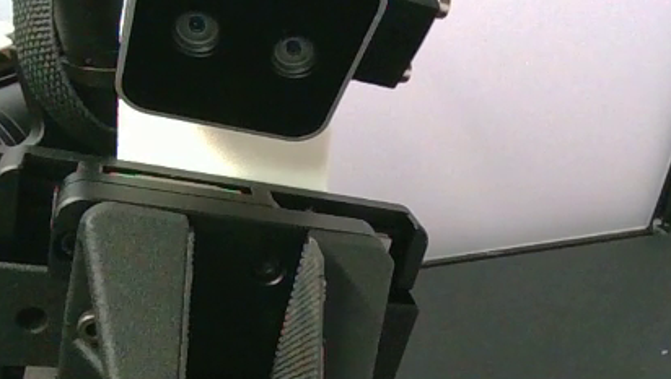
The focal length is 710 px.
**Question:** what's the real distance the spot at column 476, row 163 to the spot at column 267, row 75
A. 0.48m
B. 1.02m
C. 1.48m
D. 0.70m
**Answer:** D.

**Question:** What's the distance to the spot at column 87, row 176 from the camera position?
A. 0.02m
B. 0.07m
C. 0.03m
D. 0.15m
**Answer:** D.

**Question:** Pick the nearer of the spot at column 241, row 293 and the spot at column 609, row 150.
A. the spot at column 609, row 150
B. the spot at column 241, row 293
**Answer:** B.

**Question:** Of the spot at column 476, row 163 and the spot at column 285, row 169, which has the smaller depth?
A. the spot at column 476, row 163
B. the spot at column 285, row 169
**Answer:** B.

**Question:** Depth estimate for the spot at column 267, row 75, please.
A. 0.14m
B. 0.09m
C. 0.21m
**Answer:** A.

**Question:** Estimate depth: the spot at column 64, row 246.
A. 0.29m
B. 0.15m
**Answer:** B.

